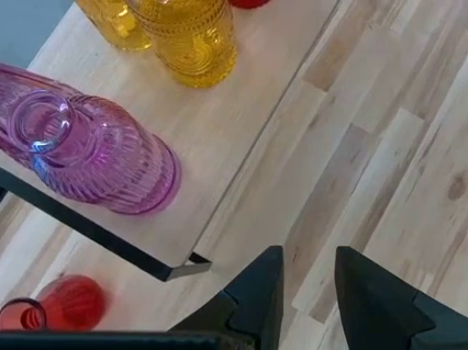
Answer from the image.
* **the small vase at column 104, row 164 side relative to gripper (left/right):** Left.
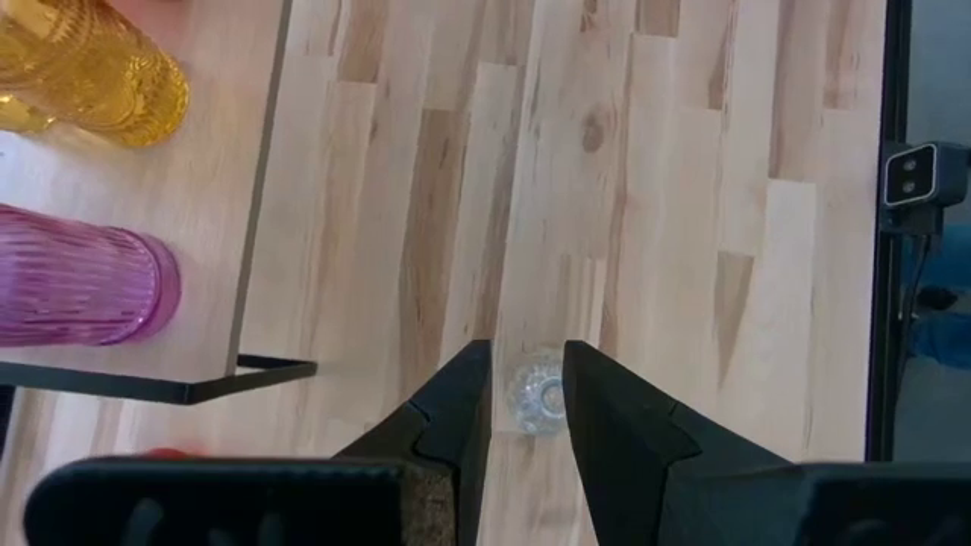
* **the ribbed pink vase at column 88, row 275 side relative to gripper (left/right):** Left.
